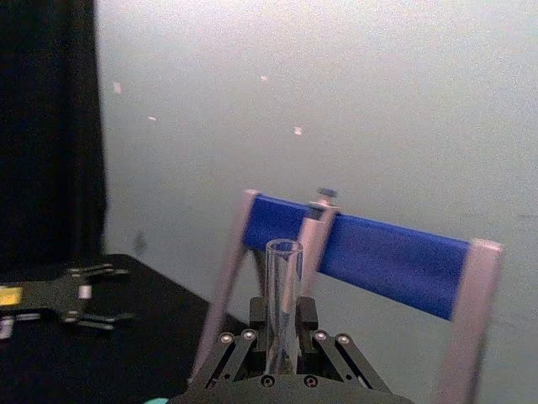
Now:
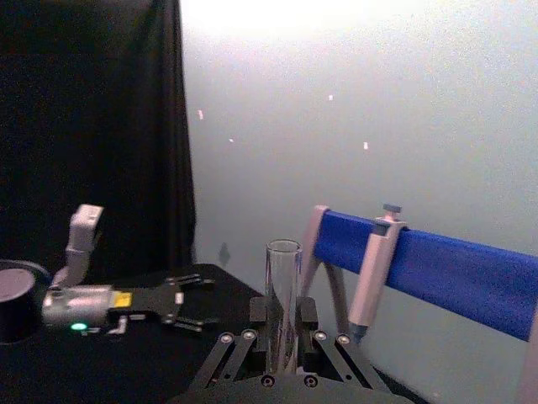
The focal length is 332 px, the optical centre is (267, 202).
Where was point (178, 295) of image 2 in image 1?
[83, 288]
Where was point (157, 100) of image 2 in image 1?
[61, 65]
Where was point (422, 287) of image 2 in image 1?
[356, 272]
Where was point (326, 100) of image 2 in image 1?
[258, 81]
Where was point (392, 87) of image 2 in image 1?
[328, 72]
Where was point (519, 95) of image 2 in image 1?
[444, 90]
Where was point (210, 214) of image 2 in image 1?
[124, 199]
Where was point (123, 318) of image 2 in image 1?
[8, 319]
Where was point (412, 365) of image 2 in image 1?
hidden
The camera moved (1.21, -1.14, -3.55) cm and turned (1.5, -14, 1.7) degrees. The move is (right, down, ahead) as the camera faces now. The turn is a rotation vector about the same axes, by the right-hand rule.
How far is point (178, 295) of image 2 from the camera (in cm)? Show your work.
In image 1: (83, 288)
Lens distortion: small
With the camera's turn undone = (83, 288) rotated by (-1.5, 14, -1.7) degrees = (180, 293)
Shift in x = 180 - 178 = 2 px, too small to triangulate
Estimated depth ~ 48.7 cm
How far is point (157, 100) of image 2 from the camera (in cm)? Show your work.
In image 1: (61, 65)
Lens distortion: small
With the camera's turn undone = (61, 65) rotated by (-1.5, 14, -1.7) degrees = (158, 94)
Shift in y = 94 - 100 = -6 px, too small to triangulate
Estimated depth ~ 103.7 cm
